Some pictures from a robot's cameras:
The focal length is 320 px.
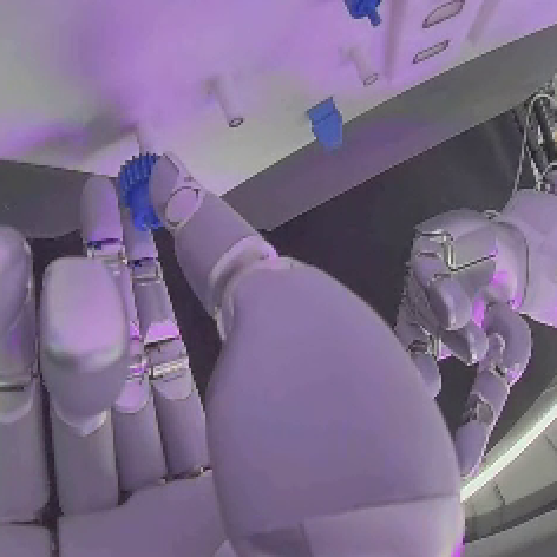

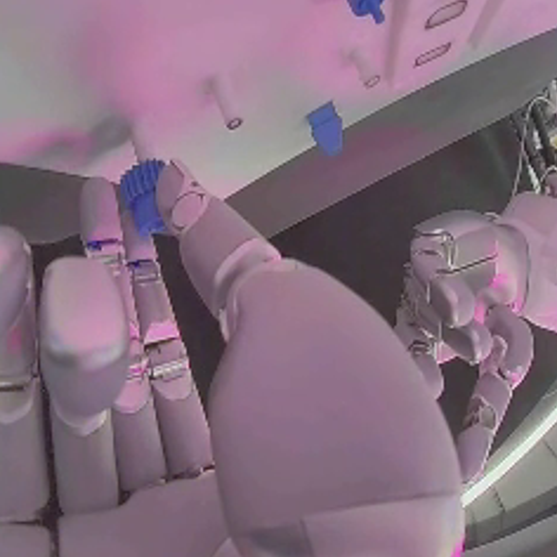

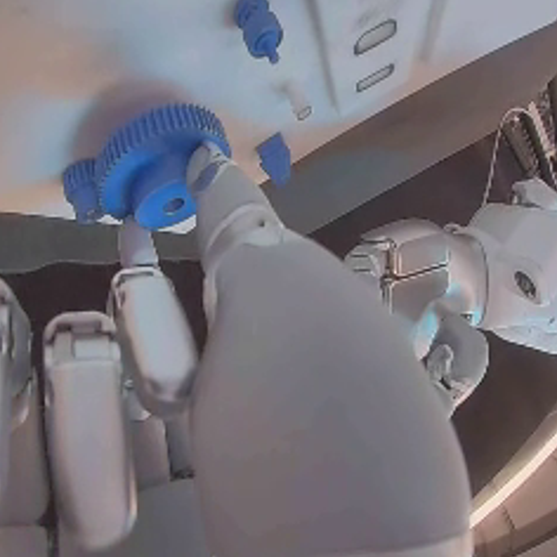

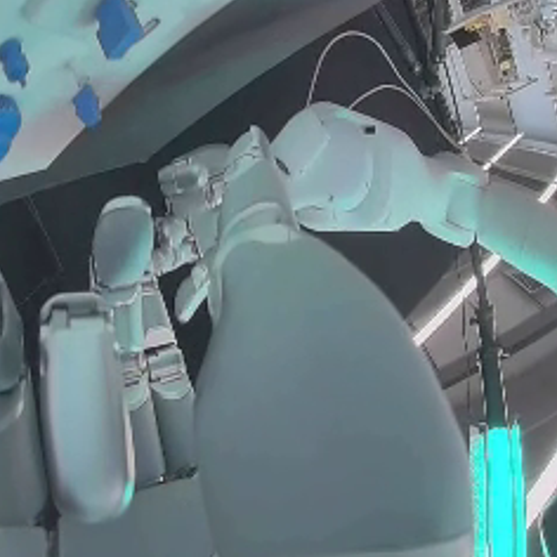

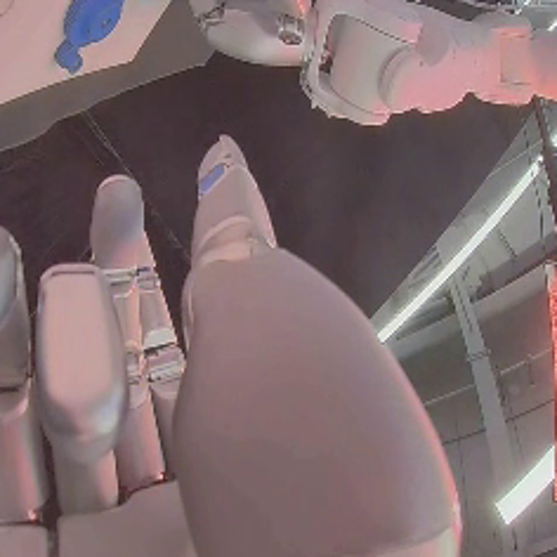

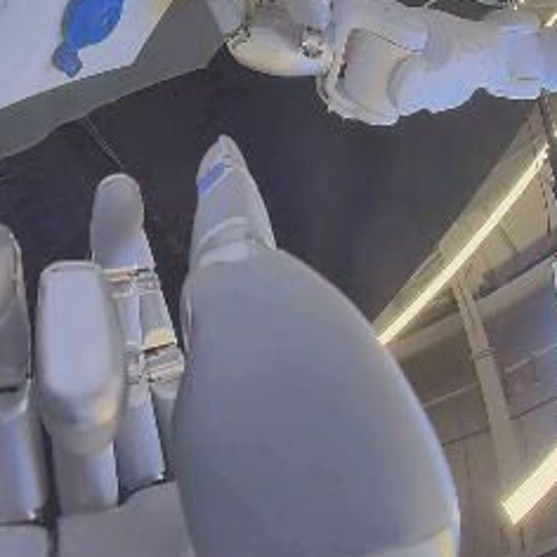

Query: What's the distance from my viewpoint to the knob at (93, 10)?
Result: ~182 mm
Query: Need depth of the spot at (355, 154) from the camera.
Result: ~1186 mm
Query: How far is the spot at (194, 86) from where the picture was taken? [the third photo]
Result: ~130 mm
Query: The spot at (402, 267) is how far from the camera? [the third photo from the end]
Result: ~1460 mm
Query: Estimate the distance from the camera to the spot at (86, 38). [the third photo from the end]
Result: ~149 mm
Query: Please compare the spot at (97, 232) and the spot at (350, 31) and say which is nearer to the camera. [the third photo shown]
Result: The spot at (350, 31)
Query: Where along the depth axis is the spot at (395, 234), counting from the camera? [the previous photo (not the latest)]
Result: ~1349 mm
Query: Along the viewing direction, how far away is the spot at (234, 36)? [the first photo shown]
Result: ~111 mm
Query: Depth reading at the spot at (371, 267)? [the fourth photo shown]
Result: ~1376 mm
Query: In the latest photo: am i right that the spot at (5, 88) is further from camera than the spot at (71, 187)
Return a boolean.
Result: False
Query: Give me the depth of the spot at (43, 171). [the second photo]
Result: ~116 mm
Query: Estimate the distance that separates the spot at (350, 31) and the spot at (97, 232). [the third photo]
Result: ~195 mm
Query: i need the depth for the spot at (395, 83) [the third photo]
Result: ~194 mm
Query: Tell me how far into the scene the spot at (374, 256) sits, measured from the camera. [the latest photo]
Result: ~1346 mm
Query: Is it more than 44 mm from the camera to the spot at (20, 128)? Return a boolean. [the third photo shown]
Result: True
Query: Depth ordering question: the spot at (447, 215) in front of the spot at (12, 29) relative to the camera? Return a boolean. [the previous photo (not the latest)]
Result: False
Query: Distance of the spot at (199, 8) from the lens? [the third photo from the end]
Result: ~221 mm
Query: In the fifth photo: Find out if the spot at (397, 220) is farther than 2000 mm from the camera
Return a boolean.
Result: False
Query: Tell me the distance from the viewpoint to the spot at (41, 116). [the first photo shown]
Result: ~90 mm
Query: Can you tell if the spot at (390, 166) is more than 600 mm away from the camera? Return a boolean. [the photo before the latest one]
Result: True
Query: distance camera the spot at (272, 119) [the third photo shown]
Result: ~190 mm
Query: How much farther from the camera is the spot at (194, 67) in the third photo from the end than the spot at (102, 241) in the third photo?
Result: 129 mm
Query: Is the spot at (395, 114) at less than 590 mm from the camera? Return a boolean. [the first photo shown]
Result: True
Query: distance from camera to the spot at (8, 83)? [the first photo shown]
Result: ~68 mm
